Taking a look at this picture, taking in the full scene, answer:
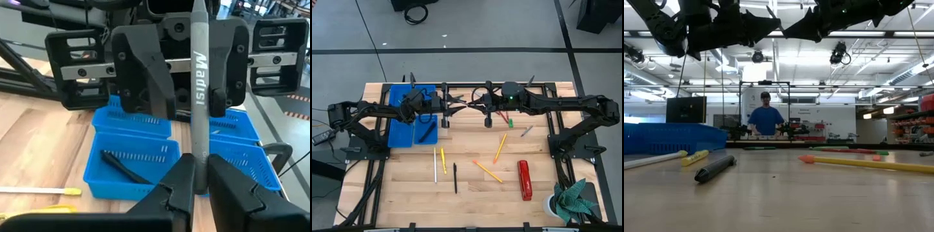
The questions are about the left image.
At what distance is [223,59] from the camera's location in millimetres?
127

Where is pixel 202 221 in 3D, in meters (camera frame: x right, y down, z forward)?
(0.080, 0.177, 0.387)

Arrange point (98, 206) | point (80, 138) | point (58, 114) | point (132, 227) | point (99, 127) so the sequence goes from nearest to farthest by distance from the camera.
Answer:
point (132, 227), point (98, 206), point (99, 127), point (80, 138), point (58, 114)

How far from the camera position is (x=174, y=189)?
7.0 cm

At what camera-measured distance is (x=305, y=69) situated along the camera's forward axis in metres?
3.992

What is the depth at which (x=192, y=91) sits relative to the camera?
0.334 feet

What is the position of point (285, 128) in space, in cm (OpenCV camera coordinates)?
(135.1, 12.8, 232.5)

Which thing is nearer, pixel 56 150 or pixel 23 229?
pixel 23 229

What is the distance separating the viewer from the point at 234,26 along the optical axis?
0.144m

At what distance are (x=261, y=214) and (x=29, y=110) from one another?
1.874 feet

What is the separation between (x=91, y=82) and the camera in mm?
197

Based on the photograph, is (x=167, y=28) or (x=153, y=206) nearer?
(x=153, y=206)

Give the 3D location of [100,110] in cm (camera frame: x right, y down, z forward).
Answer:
(-11.1, -1.2, 50.6)

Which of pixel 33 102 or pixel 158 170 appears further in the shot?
pixel 33 102

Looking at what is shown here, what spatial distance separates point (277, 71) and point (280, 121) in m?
2.557

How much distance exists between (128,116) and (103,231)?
0.524 m

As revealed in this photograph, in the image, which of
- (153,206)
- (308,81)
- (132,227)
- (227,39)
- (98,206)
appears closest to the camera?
(132,227)

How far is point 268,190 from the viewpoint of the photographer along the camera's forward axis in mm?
68

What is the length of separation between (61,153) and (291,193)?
1712 mm

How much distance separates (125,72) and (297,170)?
2105 millimetres

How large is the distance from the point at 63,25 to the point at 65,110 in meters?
0.491

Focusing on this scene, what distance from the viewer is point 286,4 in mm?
4321

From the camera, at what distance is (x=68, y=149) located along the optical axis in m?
0.469
